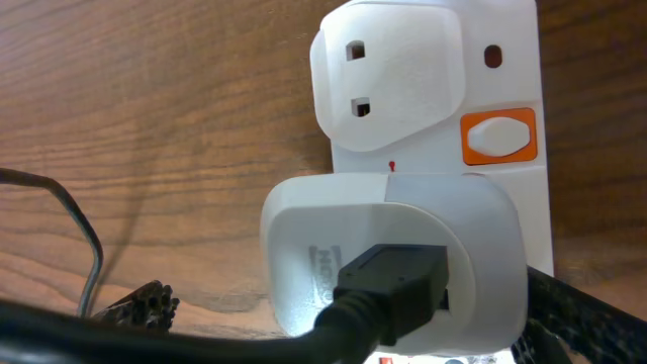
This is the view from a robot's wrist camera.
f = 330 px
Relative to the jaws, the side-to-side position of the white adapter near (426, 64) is three centimetres to the right.
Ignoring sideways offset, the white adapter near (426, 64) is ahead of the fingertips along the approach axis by three centimetres.
